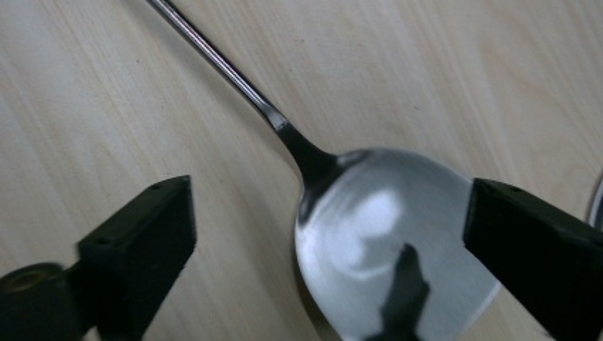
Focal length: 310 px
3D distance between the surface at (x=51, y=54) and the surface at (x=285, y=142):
103 millimeters
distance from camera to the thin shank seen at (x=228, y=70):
134 millimeters
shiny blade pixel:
(x=387, y=249)
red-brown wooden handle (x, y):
no red-brown wooden handle visible
